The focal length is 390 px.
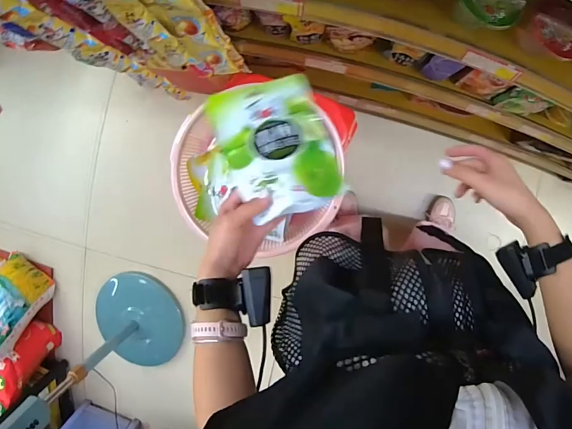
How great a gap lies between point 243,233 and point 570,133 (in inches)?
29.41

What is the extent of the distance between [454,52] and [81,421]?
164.8cm

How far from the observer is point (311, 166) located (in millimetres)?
459

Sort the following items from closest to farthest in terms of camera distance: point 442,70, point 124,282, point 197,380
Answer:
point 197,380, point 442,70, point 124,282

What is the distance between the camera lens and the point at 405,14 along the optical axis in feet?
1.637

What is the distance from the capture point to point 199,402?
39.1cm

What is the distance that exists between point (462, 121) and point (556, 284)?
0.817 meters

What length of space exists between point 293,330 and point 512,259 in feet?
0.896

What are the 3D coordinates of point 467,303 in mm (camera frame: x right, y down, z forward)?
(191, 93, 371)

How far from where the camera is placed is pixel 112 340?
1.144 metres

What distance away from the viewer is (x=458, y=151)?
460 millimetres

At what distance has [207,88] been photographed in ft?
2.902

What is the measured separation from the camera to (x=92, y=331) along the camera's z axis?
1.408 meters

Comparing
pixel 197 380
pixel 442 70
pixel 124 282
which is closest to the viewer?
pixel 197 380

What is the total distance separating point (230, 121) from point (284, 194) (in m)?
0.133

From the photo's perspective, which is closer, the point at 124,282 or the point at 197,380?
the point at 197,380

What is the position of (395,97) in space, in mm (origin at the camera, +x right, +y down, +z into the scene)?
(301, -333, 1033)

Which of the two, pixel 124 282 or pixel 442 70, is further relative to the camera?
pixel 124 282

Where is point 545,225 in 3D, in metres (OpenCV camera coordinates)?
(0.277, 0.007, 0.352)

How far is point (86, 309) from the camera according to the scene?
137.8 centimetres

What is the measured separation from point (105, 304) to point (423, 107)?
137.9cm

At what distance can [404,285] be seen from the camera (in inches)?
14.94
